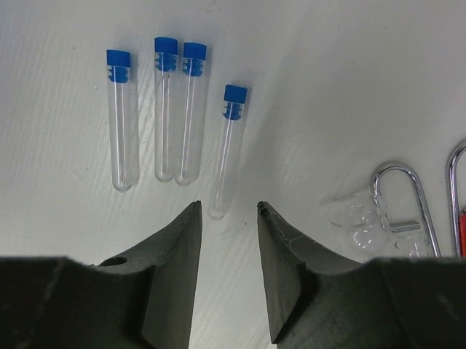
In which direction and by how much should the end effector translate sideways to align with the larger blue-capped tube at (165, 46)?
left 0.035 m
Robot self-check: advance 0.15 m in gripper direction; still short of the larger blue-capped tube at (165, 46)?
nope
